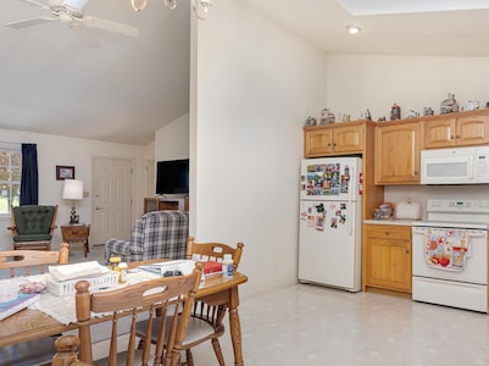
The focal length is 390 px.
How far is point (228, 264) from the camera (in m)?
2.016
